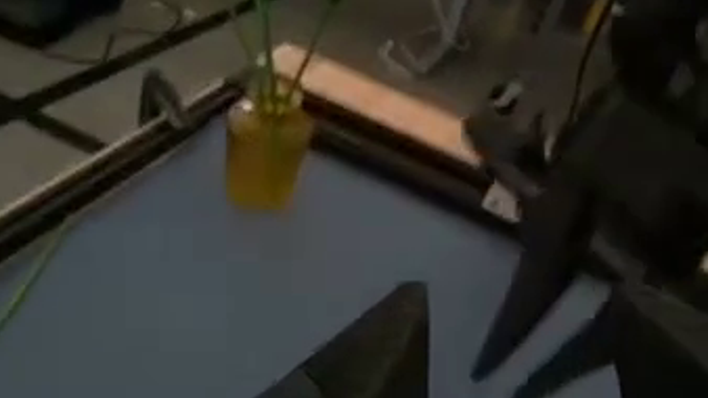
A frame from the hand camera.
distance from camera to the point at <172, 237> (cm) ... 57.2
depth at the point at <68, 112> (cm) ... 212.7
sensor-to-point at <635, 271> distance (cm) ... 26.8
the point at <478, 1> distance to camera (cm) ... 358.8
camera-to-point at <285, 162> distance (cm) ... 60.1
farther from viewpoint the point at <520, 59> vs the point at <279, 181> ... point at <520, 59>
